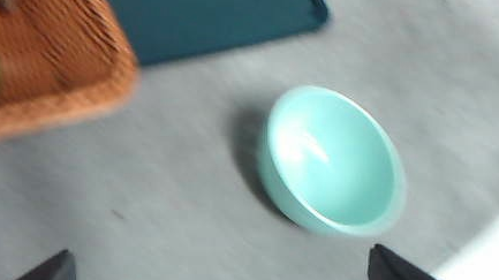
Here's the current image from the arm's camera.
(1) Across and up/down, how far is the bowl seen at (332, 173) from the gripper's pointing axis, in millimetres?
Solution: 94 millimetres to the right and 119 millimetres down
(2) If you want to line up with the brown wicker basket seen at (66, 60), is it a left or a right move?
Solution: left
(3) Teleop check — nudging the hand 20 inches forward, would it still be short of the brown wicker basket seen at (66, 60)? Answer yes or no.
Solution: no
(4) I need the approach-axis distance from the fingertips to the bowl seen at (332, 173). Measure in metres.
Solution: 0.312 metres
